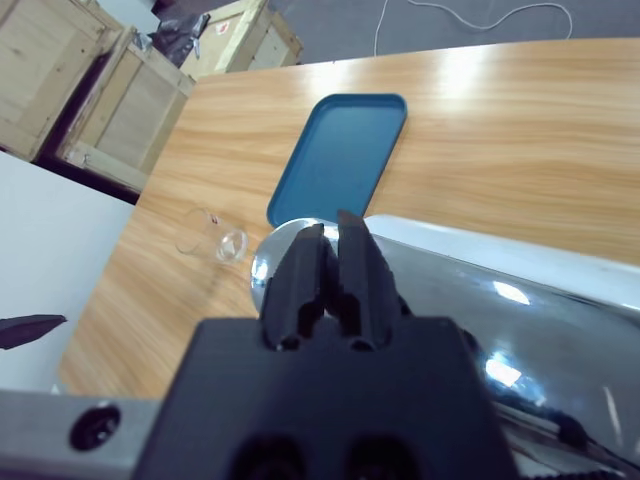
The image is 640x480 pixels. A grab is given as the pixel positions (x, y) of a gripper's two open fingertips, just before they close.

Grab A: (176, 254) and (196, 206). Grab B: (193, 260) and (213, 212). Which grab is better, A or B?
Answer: B

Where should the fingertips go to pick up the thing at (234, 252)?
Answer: [[195, 262], [217, 212]]

